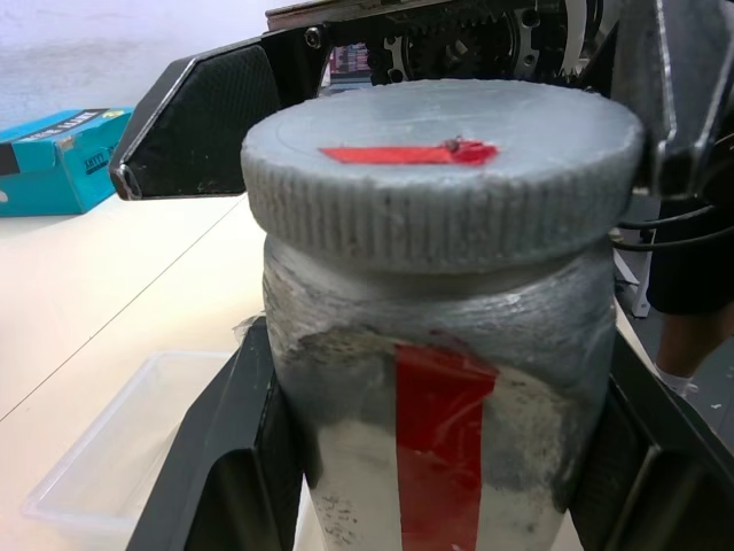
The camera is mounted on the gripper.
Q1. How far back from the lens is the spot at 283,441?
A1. It's roughly 6.8 cm from the lens.

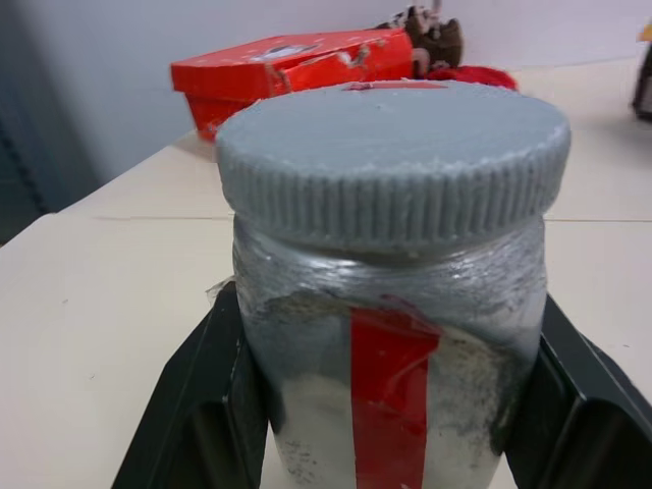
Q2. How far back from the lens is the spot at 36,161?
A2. It's roughly 79.3 cm from the lens.

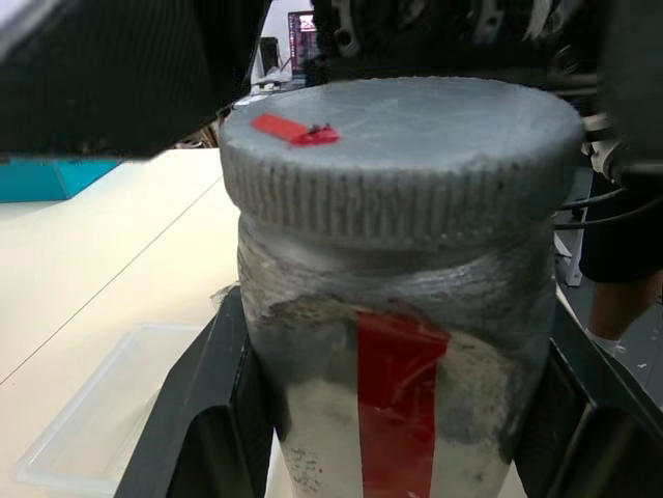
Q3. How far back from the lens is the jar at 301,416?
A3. It's roughly 6.6 cm from the lens.

